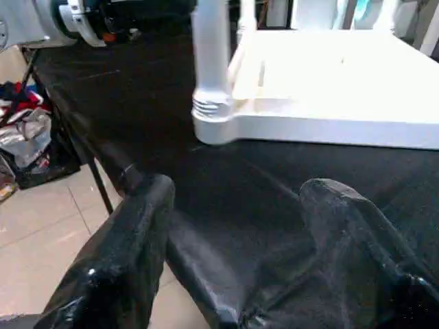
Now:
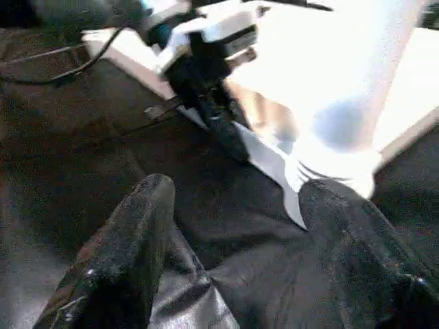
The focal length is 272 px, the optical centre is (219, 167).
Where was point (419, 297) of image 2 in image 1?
on the gripper
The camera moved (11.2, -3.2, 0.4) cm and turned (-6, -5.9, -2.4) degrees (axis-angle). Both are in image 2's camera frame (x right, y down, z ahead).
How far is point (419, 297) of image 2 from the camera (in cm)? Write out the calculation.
In image 1: it moves with the camera, so can't triangulate
Estimated depth ≈ 5.5 cm
